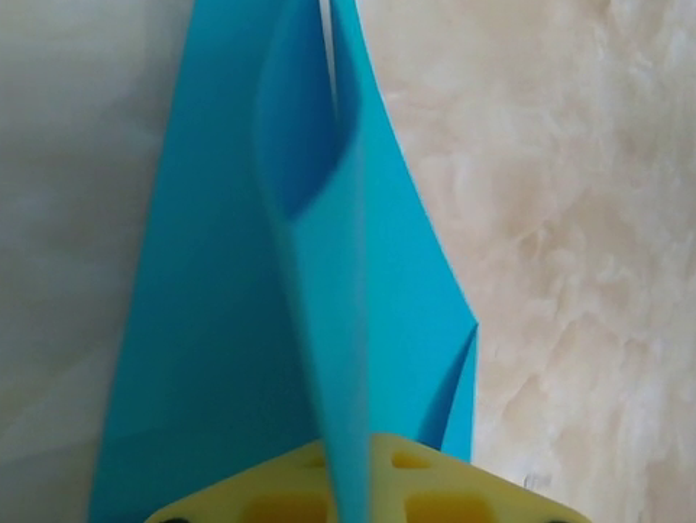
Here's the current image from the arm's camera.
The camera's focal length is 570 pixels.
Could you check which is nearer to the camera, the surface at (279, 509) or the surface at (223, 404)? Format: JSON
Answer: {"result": "surface at (279, 509)"}
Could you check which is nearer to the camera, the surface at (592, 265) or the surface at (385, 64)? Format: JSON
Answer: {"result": "surface at (385, 64)"}
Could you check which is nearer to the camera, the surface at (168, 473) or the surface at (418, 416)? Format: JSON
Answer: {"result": "surface at (168, 473)"}
